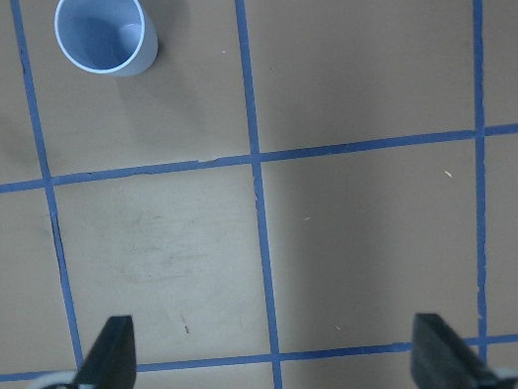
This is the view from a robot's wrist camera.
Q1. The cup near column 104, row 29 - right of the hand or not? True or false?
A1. False.

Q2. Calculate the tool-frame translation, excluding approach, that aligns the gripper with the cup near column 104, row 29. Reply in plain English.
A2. The in-plane displacement from the gripper axis to the cup near column 104, row 29 amounts to 16 cm to the left and 15 cm up.

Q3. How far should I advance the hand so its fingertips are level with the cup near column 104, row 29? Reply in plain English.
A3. In the pointing direction, the distance still to close between the jaws and the cup near column 104, row 29 is 35 cm.

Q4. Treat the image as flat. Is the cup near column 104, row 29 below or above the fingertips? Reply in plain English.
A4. In the image, the cup near column 104, row 29 is above the fingertips.

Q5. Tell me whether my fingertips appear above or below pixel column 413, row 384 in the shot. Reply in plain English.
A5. The fingertips appear above pixel column 413, row 384 in the shot.

